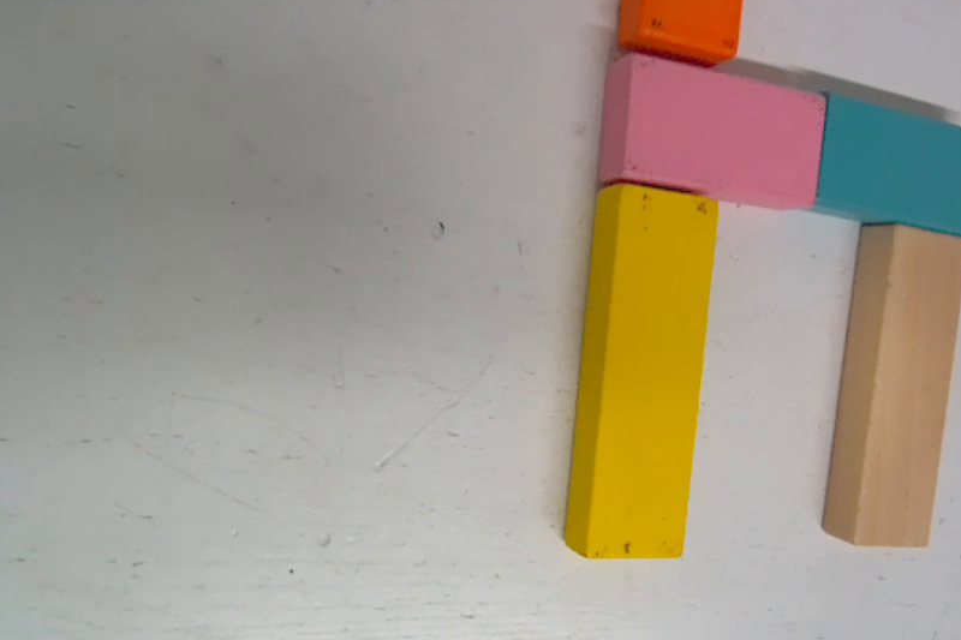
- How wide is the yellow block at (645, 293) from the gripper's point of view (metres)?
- Somewhere near 0.032 m.
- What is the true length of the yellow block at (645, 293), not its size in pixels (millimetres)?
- About 88 mm.
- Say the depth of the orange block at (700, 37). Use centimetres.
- I'd say 20.2 cm.
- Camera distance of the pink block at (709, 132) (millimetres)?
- Around 203 mm.
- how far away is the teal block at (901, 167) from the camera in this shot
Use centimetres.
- Roughly 22.6 cm from the viewpoint.
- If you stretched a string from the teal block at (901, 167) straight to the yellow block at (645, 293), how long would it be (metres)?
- Roughly 0.086 m.
